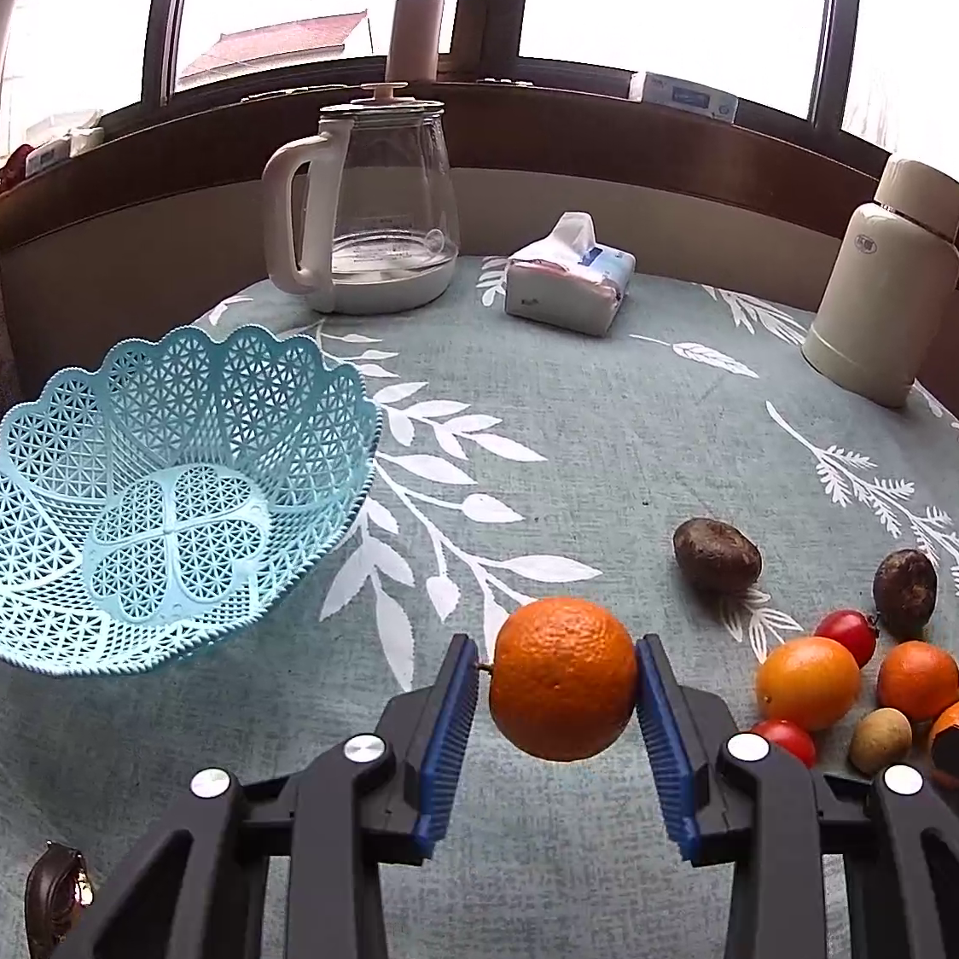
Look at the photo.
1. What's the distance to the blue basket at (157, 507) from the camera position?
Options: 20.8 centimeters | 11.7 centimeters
20.8 centimeters
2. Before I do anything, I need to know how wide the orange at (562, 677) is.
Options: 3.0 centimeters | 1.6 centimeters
3.0 centimeters
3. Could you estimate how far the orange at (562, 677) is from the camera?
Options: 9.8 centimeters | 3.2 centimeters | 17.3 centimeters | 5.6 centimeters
9.8 centimeters
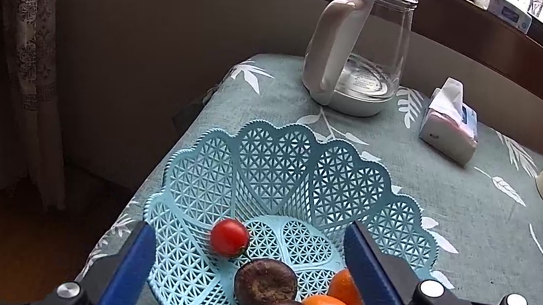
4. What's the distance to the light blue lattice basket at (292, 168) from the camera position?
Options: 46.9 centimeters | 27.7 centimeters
27.7 centimeters
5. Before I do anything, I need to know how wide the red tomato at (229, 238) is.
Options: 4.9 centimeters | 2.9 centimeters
2.9 centimeters
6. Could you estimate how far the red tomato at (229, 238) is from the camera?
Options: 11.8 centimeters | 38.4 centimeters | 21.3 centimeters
21.3 centimeters
